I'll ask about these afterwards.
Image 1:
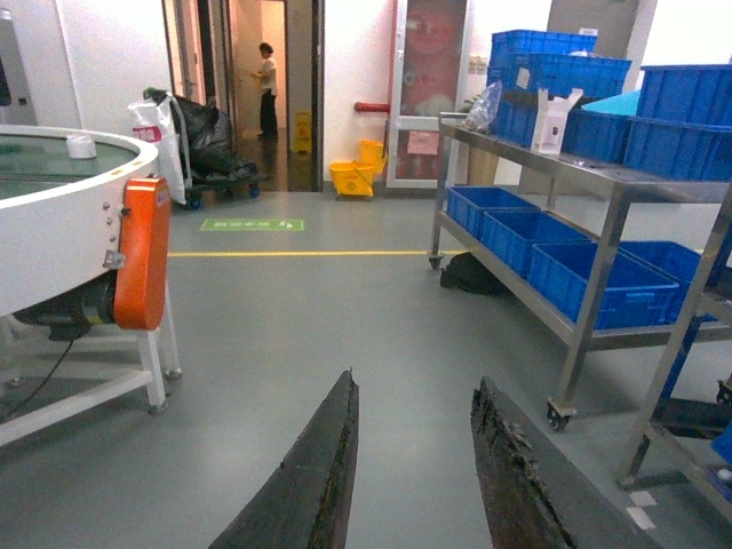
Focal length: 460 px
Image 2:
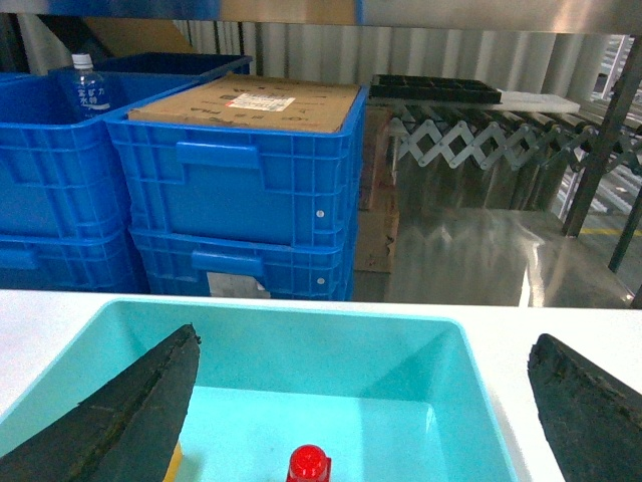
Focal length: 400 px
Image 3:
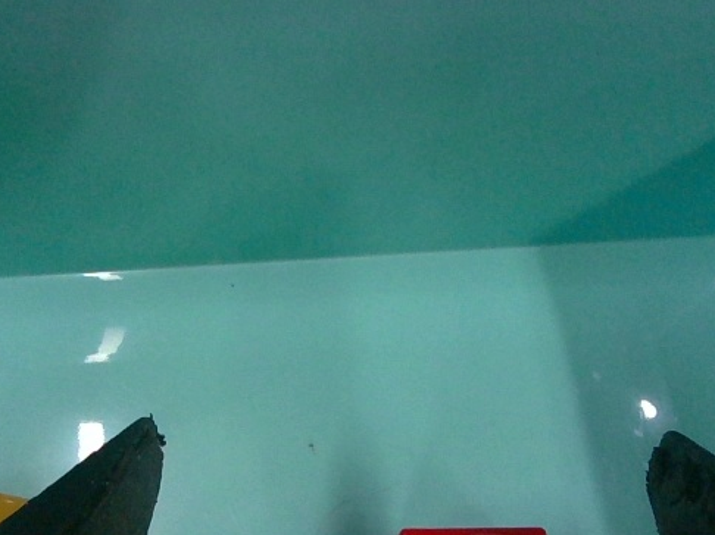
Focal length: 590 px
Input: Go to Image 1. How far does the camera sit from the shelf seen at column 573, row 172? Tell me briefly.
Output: 1.49 m or so.
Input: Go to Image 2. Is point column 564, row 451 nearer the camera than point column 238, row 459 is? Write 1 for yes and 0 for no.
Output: 1
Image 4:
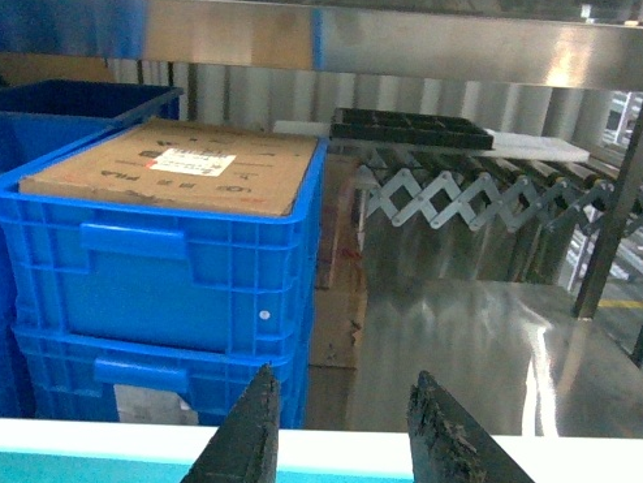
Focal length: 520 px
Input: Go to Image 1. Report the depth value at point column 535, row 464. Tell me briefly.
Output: Depth: 0.07 m.
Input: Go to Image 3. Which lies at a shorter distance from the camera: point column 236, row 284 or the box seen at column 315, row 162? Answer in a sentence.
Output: That's the box seen at column 315, row 162.
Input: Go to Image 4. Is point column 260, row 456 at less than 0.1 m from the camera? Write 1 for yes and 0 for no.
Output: 1
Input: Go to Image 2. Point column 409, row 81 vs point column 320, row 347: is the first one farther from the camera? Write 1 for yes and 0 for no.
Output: 1
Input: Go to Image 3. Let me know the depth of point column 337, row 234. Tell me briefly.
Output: 0.18 m or so.
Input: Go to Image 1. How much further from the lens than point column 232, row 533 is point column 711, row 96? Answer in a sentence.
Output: Depth difference is 1.26 m.
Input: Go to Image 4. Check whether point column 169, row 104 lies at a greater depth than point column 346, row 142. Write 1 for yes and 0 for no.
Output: 0
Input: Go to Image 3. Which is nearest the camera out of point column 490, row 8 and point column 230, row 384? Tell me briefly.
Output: Point column 490, row 8, I think.
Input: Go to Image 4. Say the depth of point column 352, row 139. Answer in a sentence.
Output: The depth is 1.56 m.
